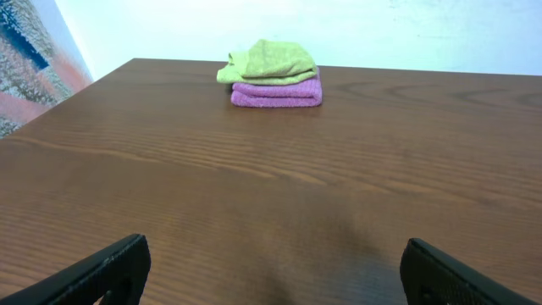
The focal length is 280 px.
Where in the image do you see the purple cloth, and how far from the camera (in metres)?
[278, 91], 0.466 metres

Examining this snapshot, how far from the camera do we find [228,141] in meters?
0.406

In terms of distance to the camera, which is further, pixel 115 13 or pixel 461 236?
pixel 115 13

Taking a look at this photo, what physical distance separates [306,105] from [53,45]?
738 millimetres

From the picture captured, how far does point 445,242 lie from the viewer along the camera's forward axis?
260 millimetres

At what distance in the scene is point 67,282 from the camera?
61 millimetres

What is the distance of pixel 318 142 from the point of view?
392 millimetres

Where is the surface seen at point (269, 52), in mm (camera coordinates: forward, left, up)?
(512, 6, 186)

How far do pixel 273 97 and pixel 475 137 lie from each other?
30.2cm

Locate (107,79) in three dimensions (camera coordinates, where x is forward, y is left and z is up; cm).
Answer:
(61.8, 37.4, 16.7)

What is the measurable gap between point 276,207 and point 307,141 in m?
0.128

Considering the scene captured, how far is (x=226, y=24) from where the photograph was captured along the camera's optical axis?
2.085 ft

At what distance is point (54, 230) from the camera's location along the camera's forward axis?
30.0 centimetres

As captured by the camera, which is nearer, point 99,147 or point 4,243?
point 4,243

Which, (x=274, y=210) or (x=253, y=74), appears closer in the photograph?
(x=274, y=210)

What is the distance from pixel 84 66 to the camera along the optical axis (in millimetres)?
818

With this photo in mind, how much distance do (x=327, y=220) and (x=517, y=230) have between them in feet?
0.601

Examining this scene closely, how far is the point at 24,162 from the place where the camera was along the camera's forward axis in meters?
0.399
